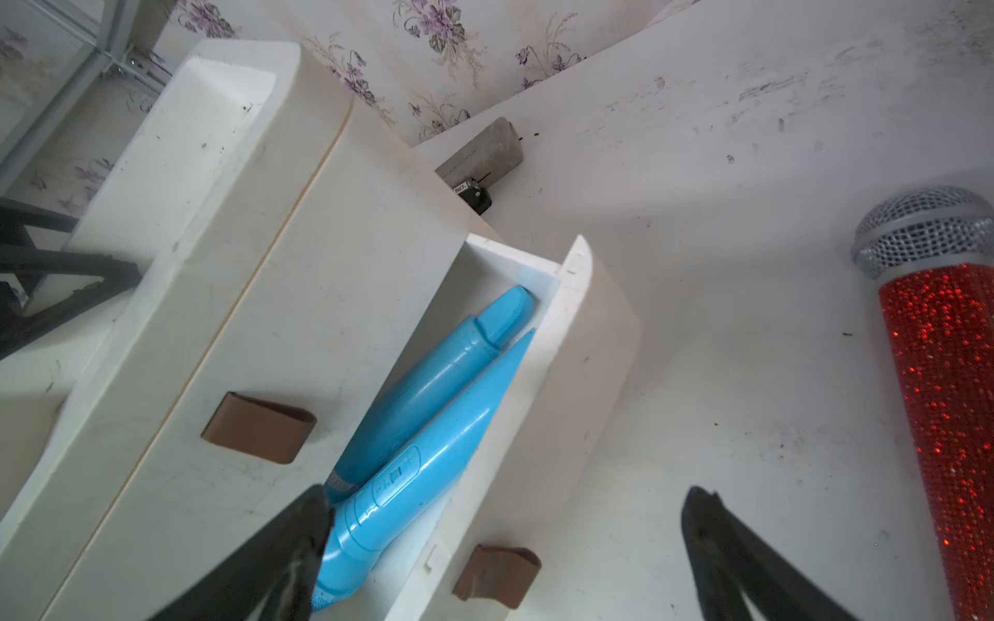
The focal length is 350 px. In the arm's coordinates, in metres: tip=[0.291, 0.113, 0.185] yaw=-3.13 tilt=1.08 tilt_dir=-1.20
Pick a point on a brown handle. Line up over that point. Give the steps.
Brown handle: pixel (498, 575)
Going straight down, the gripper lands at: (655, 514)
Error right in the picture ≈ -0.039 m
Error up in the picture ≈ -0.023 m
Picture right, in the arm's axes = (cos(yaw), sin(yaw)) = (cos(-3.13), sin(-3.13)) = (-1.000, -0.012)
Picture up, in the arm's axes = (-sin(yaw), cos(yaw)) = (0.012, -1.000)
Move = error right * picture right + error up * picture up = -0.039 * (-1.000, -0.012) + (-0.023) * (0.012, -1.000) = (0.039, 0.023) m
New position = tip + move = (0.291, 0.113) + (0.039, 0.023) = (0.330, 0.136) m
Distance to move = sqrt(0.039^2 + 0.023^2) = 0.045 m
Lined up before the move (within 0.02 m)? 0.045 >= 0.02, so no
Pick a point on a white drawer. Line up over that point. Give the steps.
White drawer: pixel (586, 349)
Going straight down, the gripper lands at: (655, 514)
Error right in the picture ≈ 0.012 m (measured in the arm's xy plane; from this camera angle, the point appears left of the landing spot)
Error up in the picture ≈ 0.058 m
Picture right, in the arm's axes = (cos(yaw), sin(yaw)) = (cos(-3.13), sin(-3.13)) = (-1.000, -0.012)
Picture up, in the arm's axes = (-sin(yaw), cos(yaw)) = (0.012, -1.000)
Move = error right * picture right + error up * picture up = 0.012 * (-1.000, -0.012) + 0.058 * (0.012, -1.000) = (-0.011, -0.058) m
New position = tip + move = (0.291, 0.113) + (-0.011, -0.058) = (0.280, 0.055) m
Distance to move = sqrt((-0.011)^2 + (-0.058)^2) = 0.059 m
Lined up before the move (within 0.02 m)? 0.059 >= 0.02, so no
